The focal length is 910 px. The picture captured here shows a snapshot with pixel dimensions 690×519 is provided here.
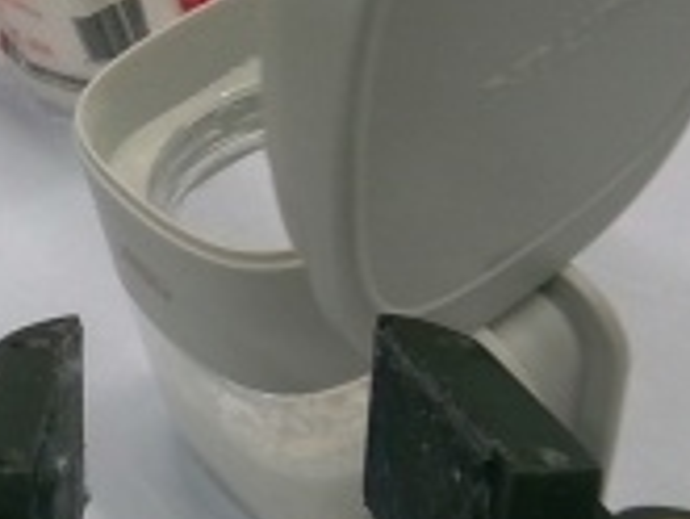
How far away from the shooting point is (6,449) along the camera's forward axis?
7.4 cm

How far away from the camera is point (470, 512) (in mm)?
80

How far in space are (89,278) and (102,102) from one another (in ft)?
0.375

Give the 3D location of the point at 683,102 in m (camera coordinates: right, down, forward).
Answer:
(0.046, -0.021, 0.143)

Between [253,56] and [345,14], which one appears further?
[253,56]

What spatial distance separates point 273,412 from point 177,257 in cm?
4.3

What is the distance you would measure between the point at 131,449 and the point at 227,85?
0.101 m

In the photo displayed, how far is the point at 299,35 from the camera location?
3.46 inches

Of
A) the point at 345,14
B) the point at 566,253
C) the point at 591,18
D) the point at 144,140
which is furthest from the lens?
the point at 144,140

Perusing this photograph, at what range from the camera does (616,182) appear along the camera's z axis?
0.471ft

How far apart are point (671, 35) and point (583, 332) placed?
0.047m

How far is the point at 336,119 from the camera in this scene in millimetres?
91

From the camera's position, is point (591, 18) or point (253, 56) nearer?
point (591, 18)

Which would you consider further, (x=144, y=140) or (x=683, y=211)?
(x=683, y=211)

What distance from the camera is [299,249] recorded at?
0.111 meters

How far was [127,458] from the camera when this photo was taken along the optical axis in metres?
0.235

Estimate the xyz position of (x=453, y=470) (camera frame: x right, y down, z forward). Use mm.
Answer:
(9, 19, 84)

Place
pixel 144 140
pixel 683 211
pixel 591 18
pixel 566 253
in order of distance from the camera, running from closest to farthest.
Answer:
pixel 591 18
pixel 566 253
pixel 144 140
pixel 683 211

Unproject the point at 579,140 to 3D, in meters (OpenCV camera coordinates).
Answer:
(0.029, -0.015, 0.127)

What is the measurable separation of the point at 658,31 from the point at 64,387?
0.084 metres

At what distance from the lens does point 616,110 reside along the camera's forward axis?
0.129 metres

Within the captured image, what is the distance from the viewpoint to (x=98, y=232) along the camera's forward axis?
0.972 feet
